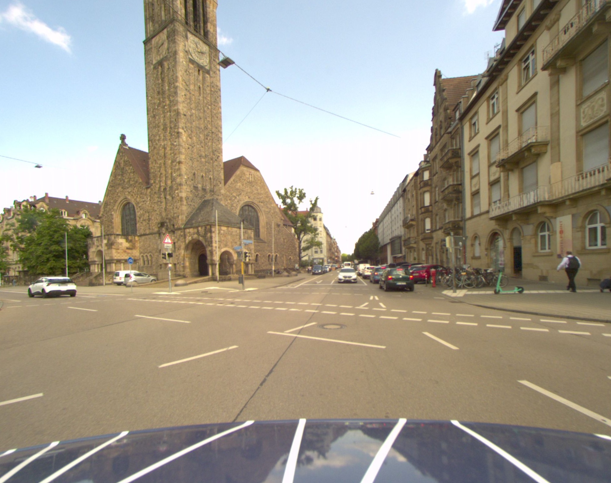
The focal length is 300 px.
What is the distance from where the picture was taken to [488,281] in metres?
18.1

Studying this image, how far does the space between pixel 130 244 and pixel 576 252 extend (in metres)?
46.4

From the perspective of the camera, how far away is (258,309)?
40.1 ft

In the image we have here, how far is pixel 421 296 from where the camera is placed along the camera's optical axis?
16.7 m

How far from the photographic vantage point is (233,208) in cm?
4675

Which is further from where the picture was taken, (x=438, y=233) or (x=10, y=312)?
(x=438, y=233)

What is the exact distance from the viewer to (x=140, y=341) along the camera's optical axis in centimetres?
692

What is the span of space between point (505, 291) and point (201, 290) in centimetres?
2175

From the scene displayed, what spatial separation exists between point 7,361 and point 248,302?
9.82 meters

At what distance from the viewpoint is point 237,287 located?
2641 centimetres

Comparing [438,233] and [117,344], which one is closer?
[117,344]

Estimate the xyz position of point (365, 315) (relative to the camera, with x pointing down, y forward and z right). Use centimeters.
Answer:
(272, 1065, 218)

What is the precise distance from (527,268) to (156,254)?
133 ft

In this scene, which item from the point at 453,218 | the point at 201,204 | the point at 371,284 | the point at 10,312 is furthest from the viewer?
the point at 201,204

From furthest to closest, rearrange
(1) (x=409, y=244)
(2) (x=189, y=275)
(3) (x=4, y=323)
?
(1) (x=409, y=244) → (2) (x=189, y=275) → (3) (x=4, y=323)

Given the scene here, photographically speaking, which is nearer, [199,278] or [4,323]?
[4,323]

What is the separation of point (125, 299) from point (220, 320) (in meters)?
12.6

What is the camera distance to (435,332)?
769 cm

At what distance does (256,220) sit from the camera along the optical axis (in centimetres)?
5213

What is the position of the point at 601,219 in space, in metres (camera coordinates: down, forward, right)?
(-0.96, 14.08, 13.73)

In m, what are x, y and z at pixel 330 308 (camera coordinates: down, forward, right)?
(2.91, 12.59, 1.04)

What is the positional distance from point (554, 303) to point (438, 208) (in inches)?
1116

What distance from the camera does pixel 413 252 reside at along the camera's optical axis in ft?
168
